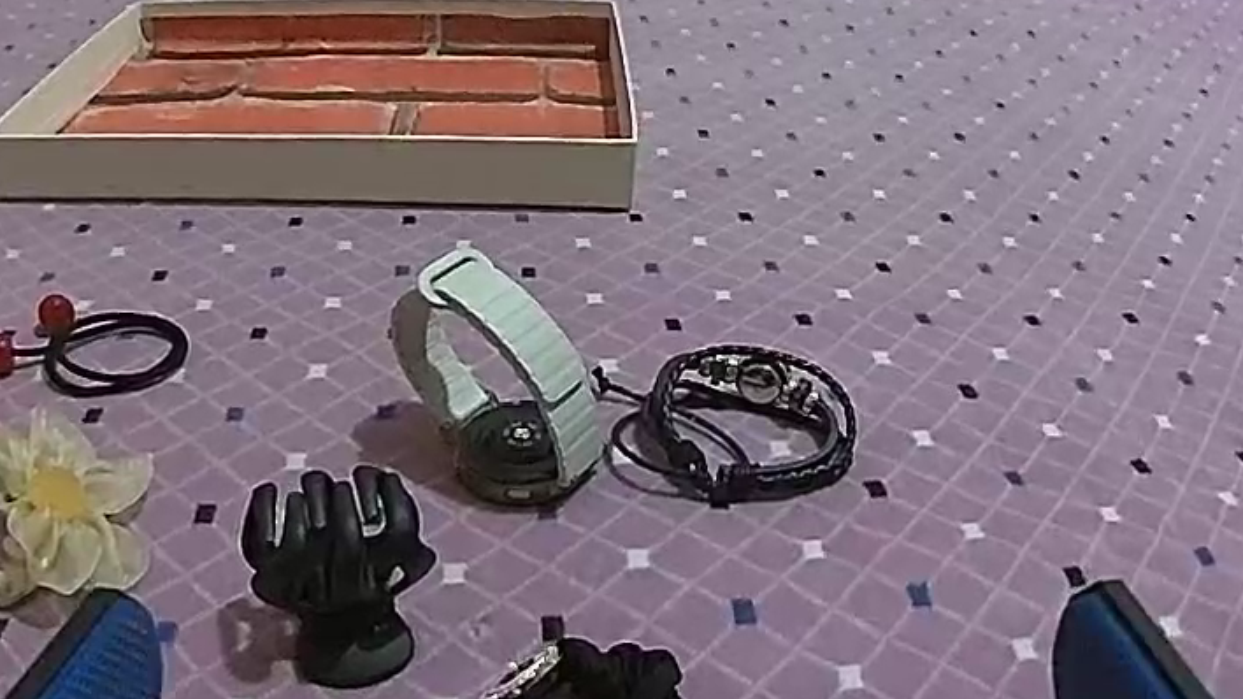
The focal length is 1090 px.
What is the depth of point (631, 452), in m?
0.360
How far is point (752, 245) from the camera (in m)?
0.500
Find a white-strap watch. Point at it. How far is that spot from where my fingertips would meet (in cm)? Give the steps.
Where the fingertips would meet: at (603, 592), depth ~ 12.9 cm
White-strap watch: at (532, 446), depth ~ 34.6 cm
Forward = object depth - fingertip depth = 34.6 - 12.9 = 21.7 cm
Right of the fingertips ~ -2.1 cm
Down from the fingertips ~ 1.3 cm
Distance = sqrt(forward**2 + right**2 + down**2) = sqrt(21.7**2 + (-2.1)**2 + 1.3**2) = 21.8 cm
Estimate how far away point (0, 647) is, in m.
0.263
